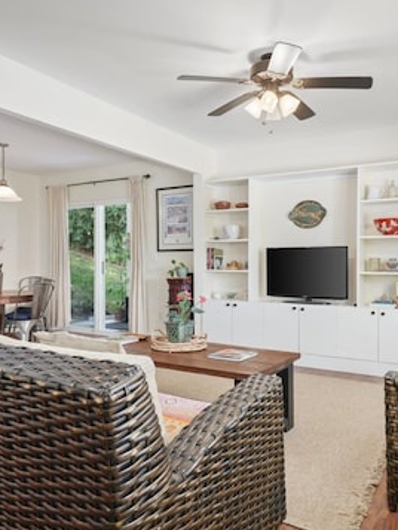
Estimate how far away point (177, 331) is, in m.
3.28
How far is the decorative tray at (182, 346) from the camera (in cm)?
323.6
